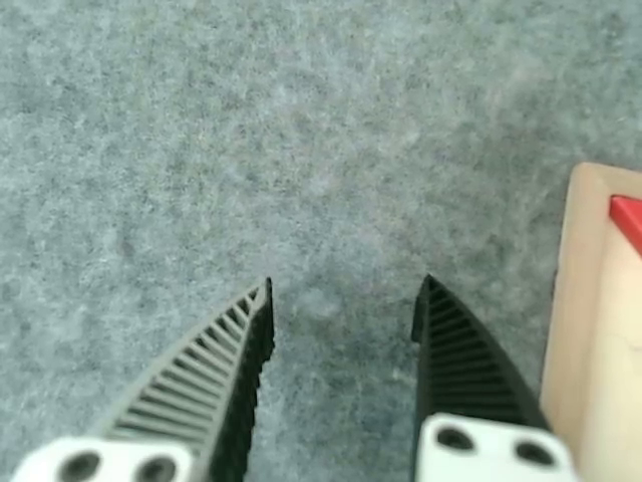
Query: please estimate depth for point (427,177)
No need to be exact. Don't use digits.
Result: Six inches
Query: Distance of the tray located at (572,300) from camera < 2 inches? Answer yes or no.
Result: No
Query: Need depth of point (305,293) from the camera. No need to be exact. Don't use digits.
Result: Five inches
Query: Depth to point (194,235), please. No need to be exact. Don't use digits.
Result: Six inches
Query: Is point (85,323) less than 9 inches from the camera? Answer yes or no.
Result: Yes
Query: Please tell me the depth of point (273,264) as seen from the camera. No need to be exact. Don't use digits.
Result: Six inches
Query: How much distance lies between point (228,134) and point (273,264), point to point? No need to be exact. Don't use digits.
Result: Two inches
